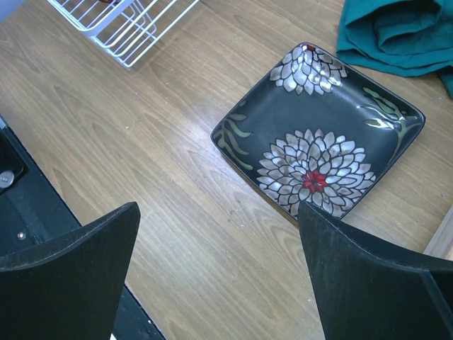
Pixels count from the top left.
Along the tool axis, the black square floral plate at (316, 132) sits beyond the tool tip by 18.5 cm.
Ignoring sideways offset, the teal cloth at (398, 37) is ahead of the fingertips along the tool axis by 28.4 cm.
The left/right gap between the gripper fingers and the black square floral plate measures 12.1 cm to the right.
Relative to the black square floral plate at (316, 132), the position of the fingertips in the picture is lower.
